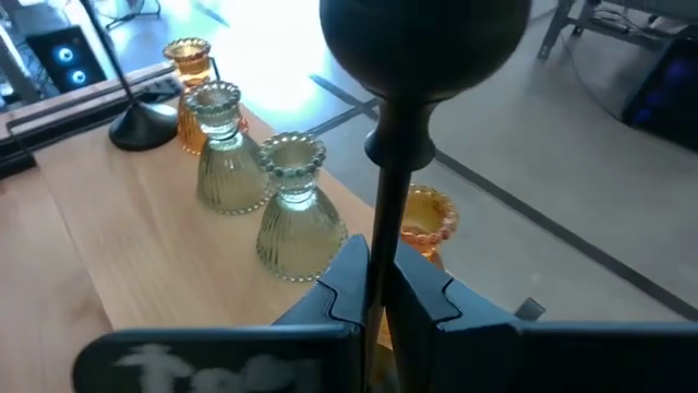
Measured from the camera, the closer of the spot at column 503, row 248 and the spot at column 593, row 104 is the spot at column 503, row 248.
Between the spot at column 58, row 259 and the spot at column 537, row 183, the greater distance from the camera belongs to the spot at column 537, row 183.
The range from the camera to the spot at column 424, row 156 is 7 cm.
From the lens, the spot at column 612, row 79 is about 233 cm away.
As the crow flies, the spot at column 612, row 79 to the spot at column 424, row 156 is 295 cm.
